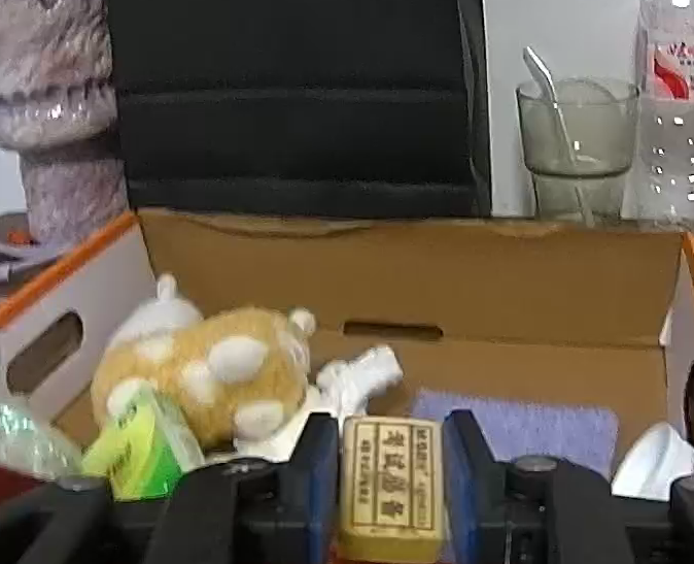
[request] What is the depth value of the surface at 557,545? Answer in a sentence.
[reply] I'd estimate 0.076 meters.
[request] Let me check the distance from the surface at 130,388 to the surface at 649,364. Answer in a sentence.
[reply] My estimate is 0.260 meters.
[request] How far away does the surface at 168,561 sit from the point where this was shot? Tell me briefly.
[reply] Maybe 0.073 meters.
